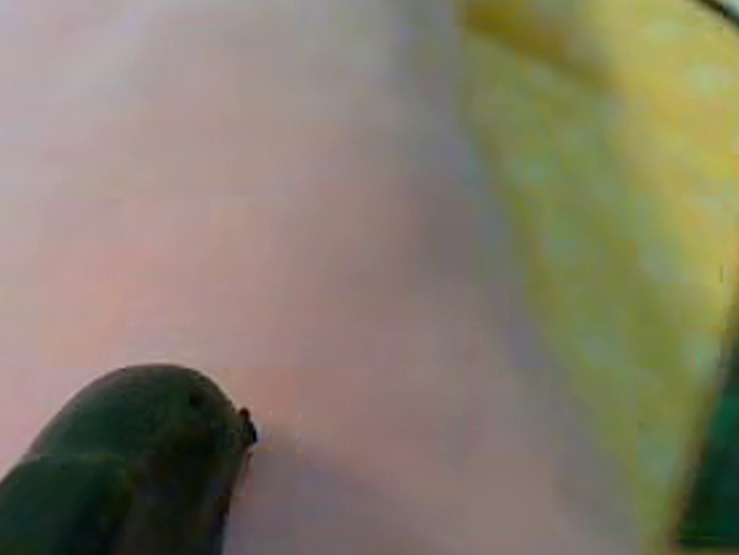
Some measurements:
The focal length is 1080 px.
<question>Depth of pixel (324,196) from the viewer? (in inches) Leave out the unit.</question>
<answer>5.5</answer>
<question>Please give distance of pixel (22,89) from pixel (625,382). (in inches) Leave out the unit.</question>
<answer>5.0</answer>
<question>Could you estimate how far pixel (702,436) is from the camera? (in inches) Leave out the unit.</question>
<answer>7.9</answer>
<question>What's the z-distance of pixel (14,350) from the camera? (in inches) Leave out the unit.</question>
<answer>5.1</answer>
